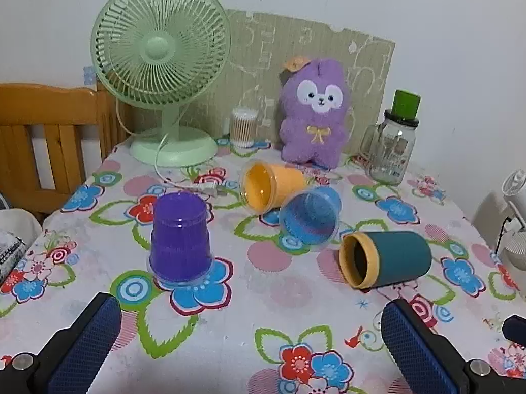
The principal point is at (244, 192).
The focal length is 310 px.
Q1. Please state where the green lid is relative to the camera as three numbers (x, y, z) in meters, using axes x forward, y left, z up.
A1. (0.511, -0.292, 0.193)

